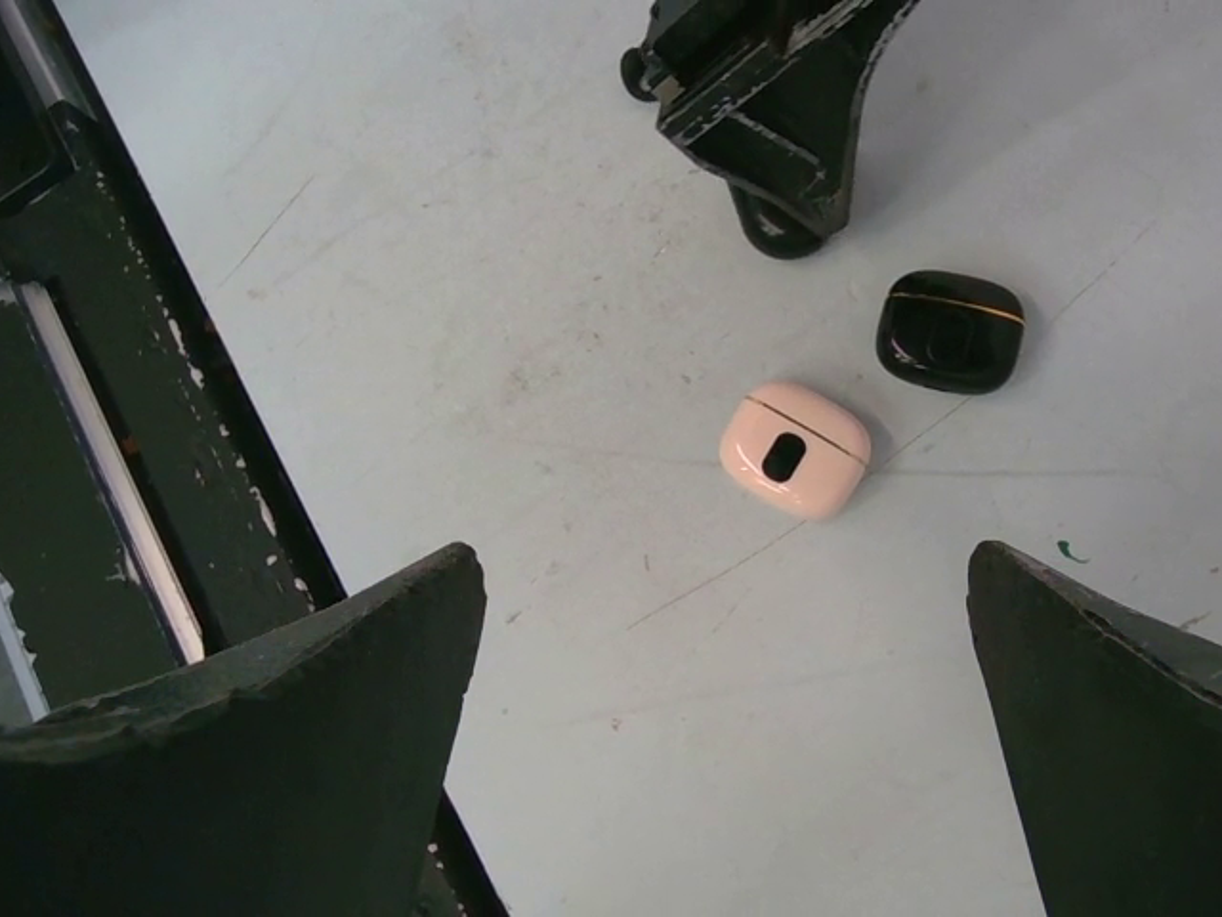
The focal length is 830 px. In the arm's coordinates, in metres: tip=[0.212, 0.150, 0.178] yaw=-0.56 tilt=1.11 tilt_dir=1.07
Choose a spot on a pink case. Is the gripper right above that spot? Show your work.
Pink case: at (793, 453)
Spot straight below the gripper: (782, 605)
Error right in the picture ~ 0.006 m
Error up in the picture ~ 0.054 m
Picture right, in the arm's axes = (cos(yaw), sin(yaw)) = (cos(-0.56), sin(-0.56)) = (0.847, -0.531)
Picture up, in the arm's axes = (-sin(yaw), cos(yaw)) = (0.531, 0.847)
Move = error right * picture right + error up * picture up = 0.006 * (0.847, -0.531) + 0.054 * (0.531, 0.847) = (0.034, 0.043) m
Goal = tip + move = (0.212, 0.150) + (0.034, 0.043) = (0.246, 0.193) m
Distance to move = sqrt(0.034**2 + 0.043**2) = 0.055 m
Lined up (within 0.02 m)? 0.055 >= 0.02, so no
